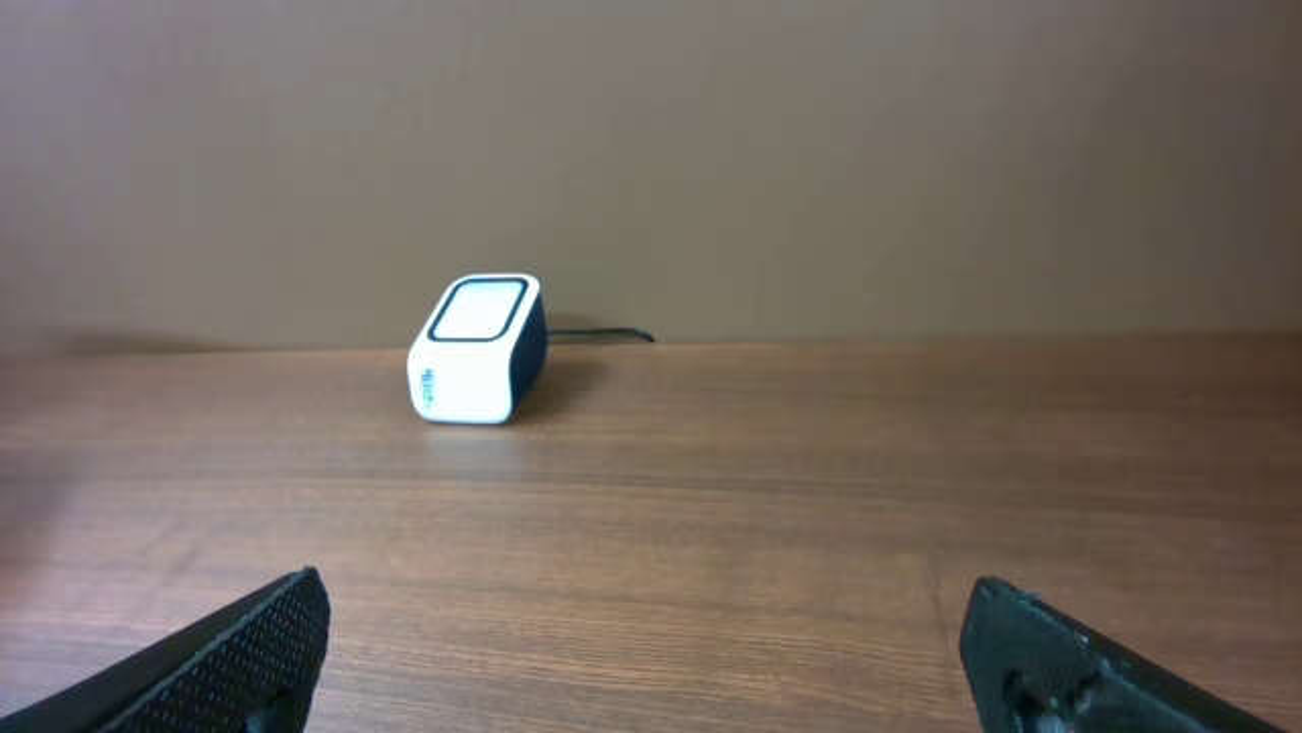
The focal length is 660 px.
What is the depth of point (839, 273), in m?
0.59
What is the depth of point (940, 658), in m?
0.29
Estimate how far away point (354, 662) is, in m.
0.32
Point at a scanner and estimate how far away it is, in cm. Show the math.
Pixel: (475, 349)
Opposite edges: (411, 349), (546, 349)
Size in pixels = 546 - 411 = 135 px
Physical size ≈ 11.0 cm
Depth = focal length · physical size / size in pixels = 660 · 11.0 / 135 = 53.8 cm
